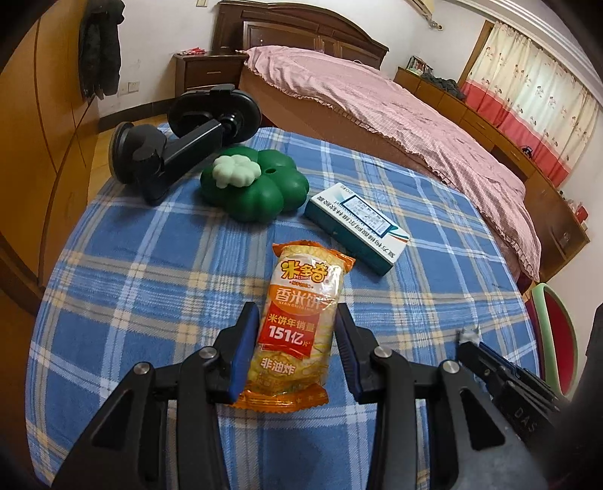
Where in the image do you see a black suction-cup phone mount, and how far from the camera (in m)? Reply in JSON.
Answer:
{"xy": [181, 139], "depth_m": 0.167}

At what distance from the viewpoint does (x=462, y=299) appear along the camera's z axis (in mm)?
194

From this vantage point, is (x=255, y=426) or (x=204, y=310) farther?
(x=204, y=310)

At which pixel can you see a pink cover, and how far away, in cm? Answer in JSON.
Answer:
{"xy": [395, 113], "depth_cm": 88.5}

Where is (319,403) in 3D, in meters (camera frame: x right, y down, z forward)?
(0.009, 0.071, 0.090)

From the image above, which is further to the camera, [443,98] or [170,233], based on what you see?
[443,98]

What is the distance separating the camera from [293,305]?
111 millimetres

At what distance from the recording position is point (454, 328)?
169mm

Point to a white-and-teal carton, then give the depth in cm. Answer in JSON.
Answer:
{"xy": [358, 229], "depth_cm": 18.3}

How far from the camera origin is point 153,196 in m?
0.163

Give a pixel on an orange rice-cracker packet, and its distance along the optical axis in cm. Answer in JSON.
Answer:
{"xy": [301, 324], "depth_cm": 10.6}

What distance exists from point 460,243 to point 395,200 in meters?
0.110

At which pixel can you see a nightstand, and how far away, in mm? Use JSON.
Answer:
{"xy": [207, 67], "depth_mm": 1053}

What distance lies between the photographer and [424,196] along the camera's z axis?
0.973 feet

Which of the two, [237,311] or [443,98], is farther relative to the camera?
[443,98]

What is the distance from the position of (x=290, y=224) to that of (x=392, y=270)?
0.324ft

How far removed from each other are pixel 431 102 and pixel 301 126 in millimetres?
2509

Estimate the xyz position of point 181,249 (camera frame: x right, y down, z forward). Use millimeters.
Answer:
(-86, 0, 154)

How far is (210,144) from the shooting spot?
19.0cm

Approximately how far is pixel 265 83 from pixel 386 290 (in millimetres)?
1360

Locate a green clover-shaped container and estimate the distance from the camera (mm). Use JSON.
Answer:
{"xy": [260, 188], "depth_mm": 173}

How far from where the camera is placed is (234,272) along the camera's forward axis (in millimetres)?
155

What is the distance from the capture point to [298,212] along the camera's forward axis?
8.12 inches
